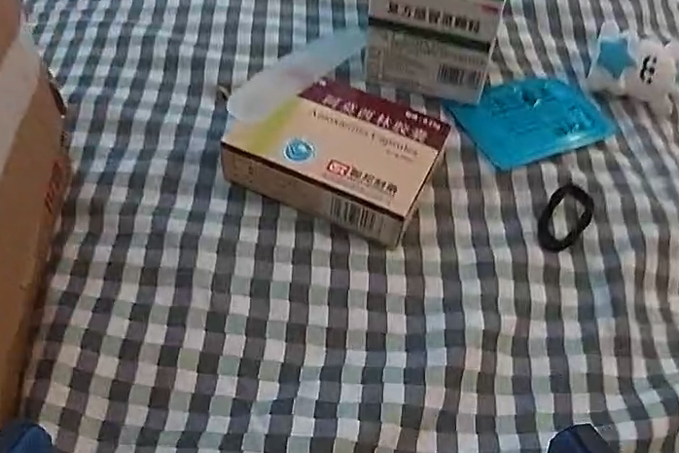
Would turning the camera right reduce the error in centring the blue packet @ column 535, row 118?
yes

If the camera rolled a half turn around its lens axis, which side of the image would the blue packet @ column 535, row 118 be on, left or right?
left

